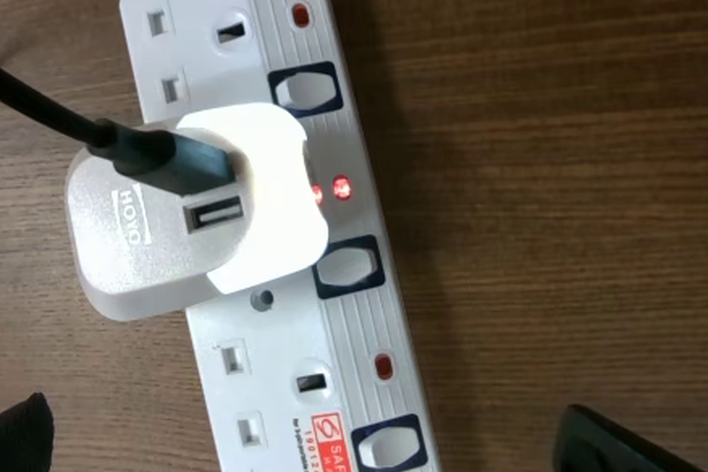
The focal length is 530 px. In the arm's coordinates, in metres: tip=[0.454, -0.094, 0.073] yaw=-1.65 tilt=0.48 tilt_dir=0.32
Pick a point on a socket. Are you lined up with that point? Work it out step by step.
Socket: at (278, 354)
Spot straight below the gripper: (344, 359)
Gap right in the image ≈ -0.020 m
Gap up in the image ≈ 0.000 m
Image right, in the arm's axes = (cos(yaw), sin(yaw)) = (cos(-1.65), sin(-1.65)) = (-0.079, -0.997)
Image up, in the arm's axes = (-sin(yaw), cos(yaw)) = (0.997, -0.079)
Move = gap right · image right + gap up · image up = -0.020 · (-0.079, -0.997) + 0.000 · (0.997, -0.079) = (0.002, 0.020) m
Target = tip + move = (0.454, -0.094) + (0.002, 0.020) = (0.456, -0.074) m
Distance to move = √(0.002² + 0.020²) = 0.02010 m
Lined up (within 0.02 m)? 0.02010 ≥ 0.02, so no
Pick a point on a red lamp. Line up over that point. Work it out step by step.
Red lamp: at (345, 189)
Spot straight below the gripper: (344, 359)
Gap right in the image ≈ -0.001 m
Gap up in the image ≈ 0.050 m
Image right, in the arm's axes = (cos(yaw), sin(yaw)) = (cos(-1.65), sin(-1.65)) = (-0.079, -0.997)
Image up, in the arm's axes = (-sin(yaw), cos(yaw)) = (0.997, -0.079)
Move = gap right · image right + gap up · image up = -0.001 · (-0.079, -0.997) + 0.050 · (0.997, -0.079) = (0.050, -0.003) m
Target = tip + move = (0.454, -0.094) + (0.050, -0.003) = (0.504, -0.097) m
Distance to move = √(0.050² + (-0.003)²) = 0.050 m
Already lined up (within 0.02 m)? 0.050 ≥ 0.02, so no
